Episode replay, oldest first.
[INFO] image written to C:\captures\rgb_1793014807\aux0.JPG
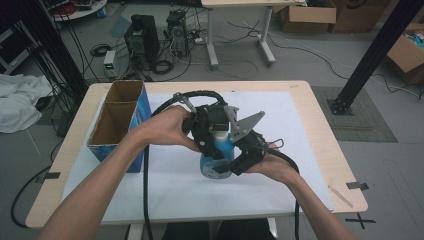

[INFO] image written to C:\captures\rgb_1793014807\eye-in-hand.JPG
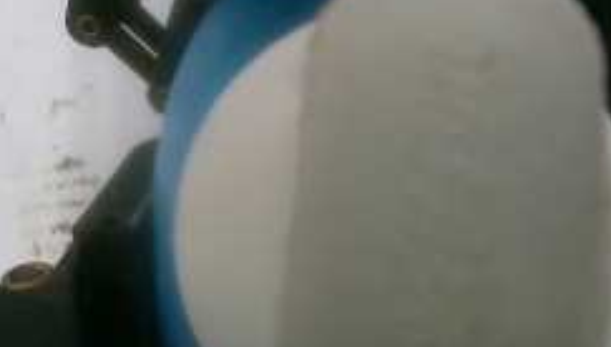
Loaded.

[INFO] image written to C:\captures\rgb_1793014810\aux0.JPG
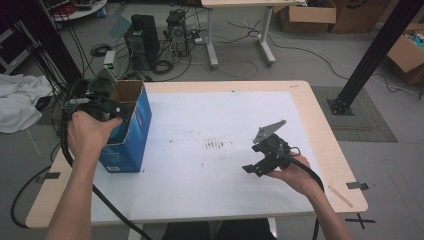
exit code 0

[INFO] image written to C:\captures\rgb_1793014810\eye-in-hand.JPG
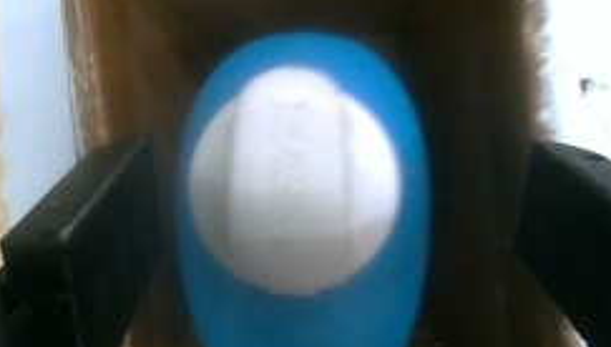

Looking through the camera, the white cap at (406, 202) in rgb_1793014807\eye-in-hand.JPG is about 57 mm away.
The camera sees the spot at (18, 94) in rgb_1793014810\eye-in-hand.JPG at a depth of 288 mm.
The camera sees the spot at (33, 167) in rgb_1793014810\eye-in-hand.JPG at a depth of 286 mm.
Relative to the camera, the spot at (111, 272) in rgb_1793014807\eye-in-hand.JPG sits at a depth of 77 mm.
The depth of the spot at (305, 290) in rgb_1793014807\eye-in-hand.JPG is 61 mm.
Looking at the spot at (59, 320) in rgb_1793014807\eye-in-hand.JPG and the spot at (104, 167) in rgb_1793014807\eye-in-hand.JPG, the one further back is the spot at (104, 167) in rgb_1793014807\eye-in-hand.JPG.
